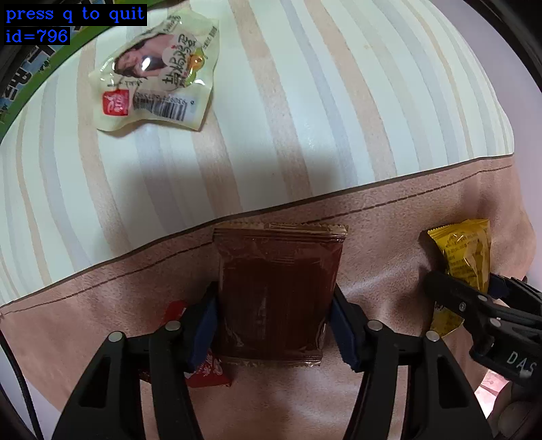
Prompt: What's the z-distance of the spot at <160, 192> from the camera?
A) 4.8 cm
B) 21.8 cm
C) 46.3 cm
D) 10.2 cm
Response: D)

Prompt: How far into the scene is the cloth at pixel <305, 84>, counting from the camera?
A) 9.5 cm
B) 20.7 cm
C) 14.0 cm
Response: A)

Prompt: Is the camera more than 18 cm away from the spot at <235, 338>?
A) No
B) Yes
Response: A)

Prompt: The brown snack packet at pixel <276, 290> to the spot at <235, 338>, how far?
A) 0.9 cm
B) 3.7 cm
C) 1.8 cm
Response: B)

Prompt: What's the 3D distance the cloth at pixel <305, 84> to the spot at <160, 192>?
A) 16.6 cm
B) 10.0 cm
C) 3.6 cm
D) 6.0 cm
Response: B)

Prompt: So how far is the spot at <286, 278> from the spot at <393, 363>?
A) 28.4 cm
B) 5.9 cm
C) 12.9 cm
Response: B)

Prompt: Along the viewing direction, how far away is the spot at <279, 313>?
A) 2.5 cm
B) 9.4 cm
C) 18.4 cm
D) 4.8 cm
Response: B)

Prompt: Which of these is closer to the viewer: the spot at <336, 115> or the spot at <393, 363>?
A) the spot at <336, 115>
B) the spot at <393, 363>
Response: B)

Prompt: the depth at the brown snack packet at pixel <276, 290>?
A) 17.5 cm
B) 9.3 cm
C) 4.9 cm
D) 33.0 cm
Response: B)

